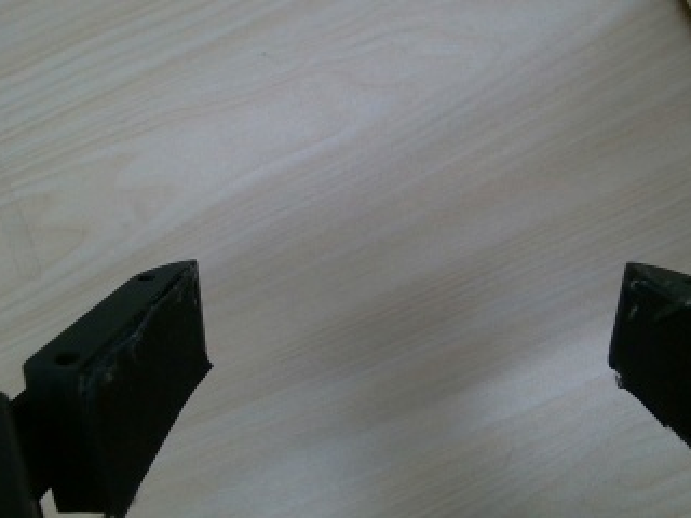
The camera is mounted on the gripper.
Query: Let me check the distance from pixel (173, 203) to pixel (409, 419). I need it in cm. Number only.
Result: 12.5
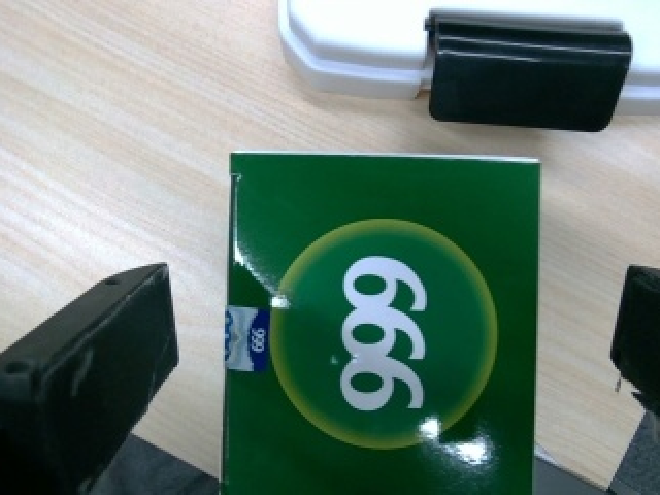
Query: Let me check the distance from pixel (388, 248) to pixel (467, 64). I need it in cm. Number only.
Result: 8.3
